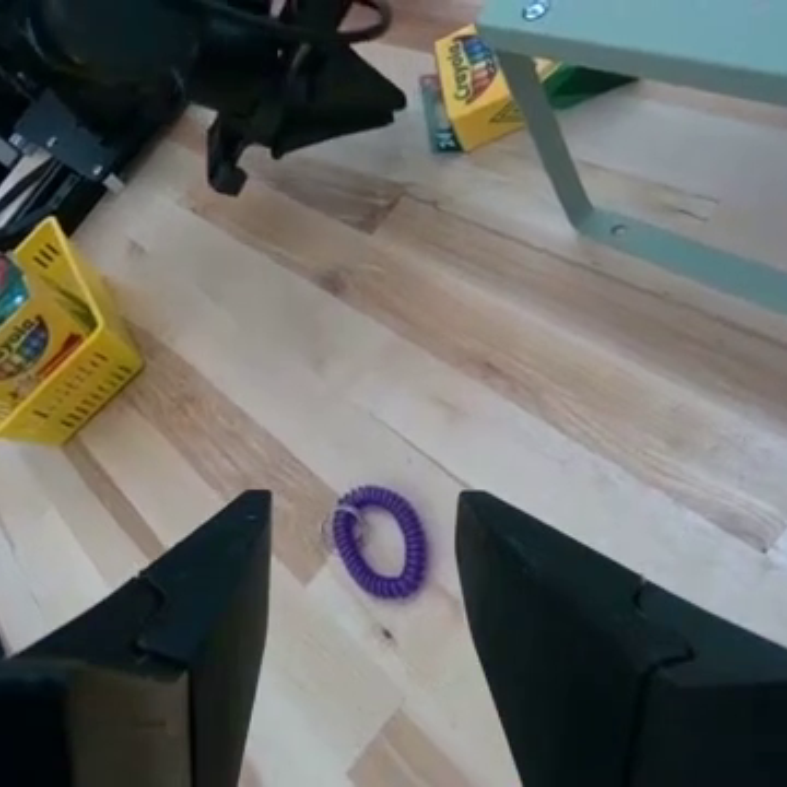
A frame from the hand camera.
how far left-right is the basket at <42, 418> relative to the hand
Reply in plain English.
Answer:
18.3 centimeters to the left to line up with the basket at <42, 418>.
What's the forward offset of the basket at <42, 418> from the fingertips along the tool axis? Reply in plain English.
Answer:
Approx. 34.5 centimeters.
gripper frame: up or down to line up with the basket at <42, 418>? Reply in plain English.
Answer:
In the end effector's frame, pointing straight at the basket at <42, 418> requires the gripper to move down.
